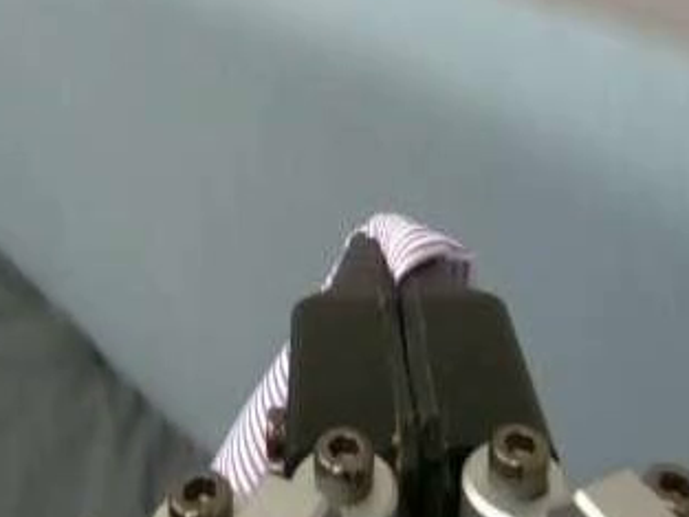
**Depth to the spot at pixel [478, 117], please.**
45.5 cm

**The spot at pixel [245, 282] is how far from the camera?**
63.2 cm

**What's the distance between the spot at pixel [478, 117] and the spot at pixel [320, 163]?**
13.4 cm

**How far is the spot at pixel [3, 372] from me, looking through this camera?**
72.5 cm

